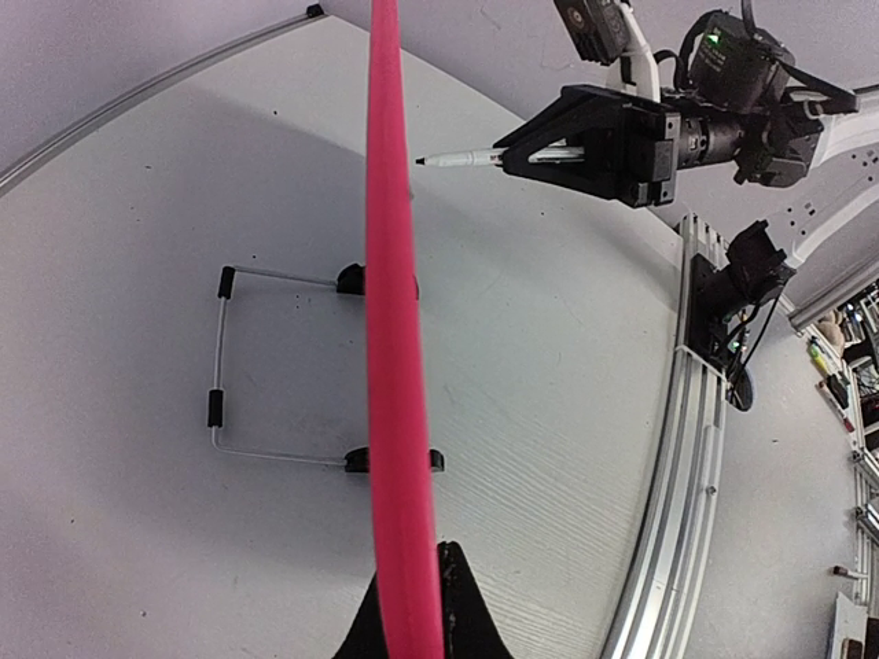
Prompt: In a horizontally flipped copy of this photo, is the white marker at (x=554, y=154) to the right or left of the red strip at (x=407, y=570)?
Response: Left.

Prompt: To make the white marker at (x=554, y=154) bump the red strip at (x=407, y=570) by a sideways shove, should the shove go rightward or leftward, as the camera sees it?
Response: Leftward.

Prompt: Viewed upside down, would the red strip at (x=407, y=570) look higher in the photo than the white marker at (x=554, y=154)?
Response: Yes.

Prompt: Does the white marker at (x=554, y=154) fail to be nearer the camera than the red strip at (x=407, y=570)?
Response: Yes.

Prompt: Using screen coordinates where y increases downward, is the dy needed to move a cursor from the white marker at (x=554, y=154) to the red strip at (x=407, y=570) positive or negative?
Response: Positive.

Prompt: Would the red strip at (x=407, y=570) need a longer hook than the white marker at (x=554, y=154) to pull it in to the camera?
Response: No.

